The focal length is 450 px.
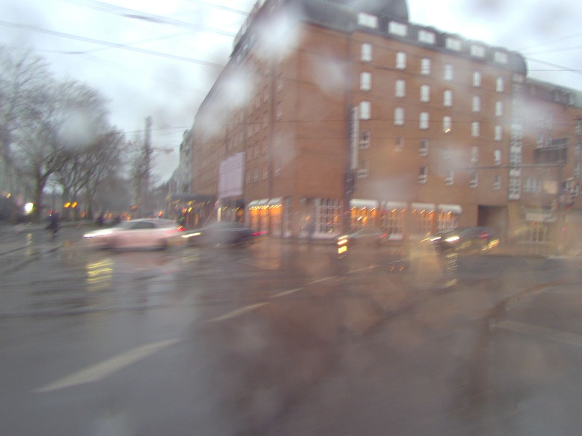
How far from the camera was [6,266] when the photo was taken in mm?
11215

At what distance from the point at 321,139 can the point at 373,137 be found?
5.88m

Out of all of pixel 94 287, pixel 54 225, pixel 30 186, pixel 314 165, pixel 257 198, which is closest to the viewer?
pixel 94 287

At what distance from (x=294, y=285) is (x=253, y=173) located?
45.2 metres

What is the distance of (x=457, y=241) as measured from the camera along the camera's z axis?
25018 millimetres

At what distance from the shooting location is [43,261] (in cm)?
1243

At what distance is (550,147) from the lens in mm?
27891

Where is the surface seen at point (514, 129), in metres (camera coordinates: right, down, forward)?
(27.20, -10.40, 55.48)

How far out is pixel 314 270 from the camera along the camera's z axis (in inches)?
488

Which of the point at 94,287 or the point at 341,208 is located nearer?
the point at 94,287

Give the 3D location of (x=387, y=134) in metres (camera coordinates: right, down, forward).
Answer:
(9.87, -8.15, 46.39)

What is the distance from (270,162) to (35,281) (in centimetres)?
3947

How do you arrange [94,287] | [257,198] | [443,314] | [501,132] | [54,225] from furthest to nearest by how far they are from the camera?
[501,132] > [257,198] > [54,225] > [94,287] > [443,314]

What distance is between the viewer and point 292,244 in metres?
41.7

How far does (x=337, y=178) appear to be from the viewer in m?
43.8

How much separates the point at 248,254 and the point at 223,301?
9034 millimetres

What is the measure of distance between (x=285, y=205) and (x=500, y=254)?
2342 cm

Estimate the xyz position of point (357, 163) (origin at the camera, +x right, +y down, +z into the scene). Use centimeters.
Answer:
(659, -515, 4480)

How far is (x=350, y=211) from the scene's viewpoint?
4462cm

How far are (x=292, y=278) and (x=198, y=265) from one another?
11.5 ft

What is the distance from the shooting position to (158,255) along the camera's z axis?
21366 millimetres

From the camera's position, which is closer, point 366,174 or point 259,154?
point 366,174

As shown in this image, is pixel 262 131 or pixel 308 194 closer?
pixel 308 194
